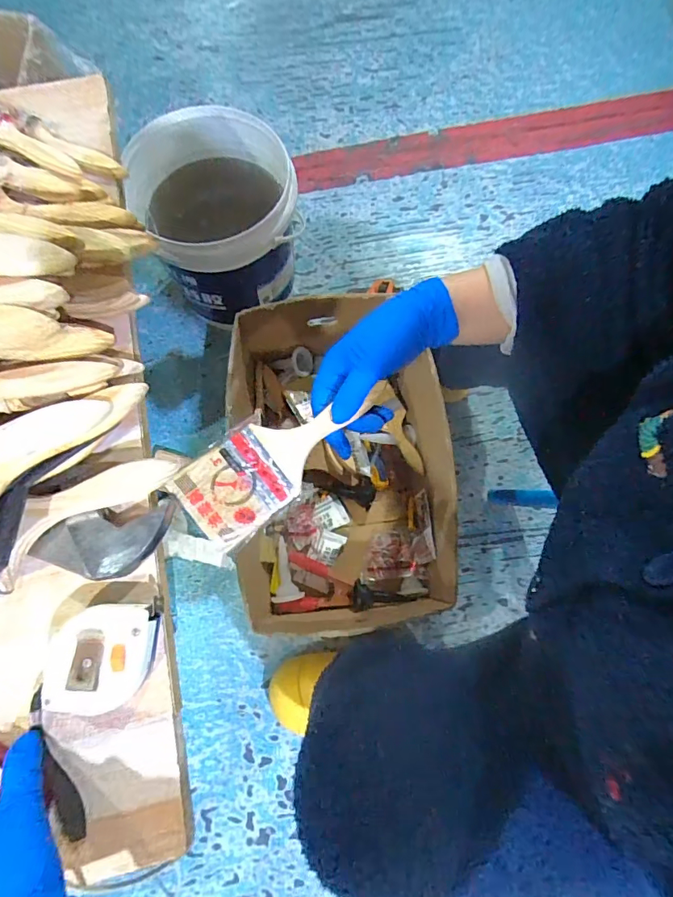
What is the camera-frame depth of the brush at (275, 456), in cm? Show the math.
Opposite edges: (198, 527), (385, 379)
Real size across the view: about 18.8 cm
Size in the image = sqrt((385 - 198)^2 + (527 - 379)^2) = 238 px
Focal length: about 450 px
Distance from the camera = focal length * real size / size in the image = 450 * 18.8 / 238 = 35.5 cm
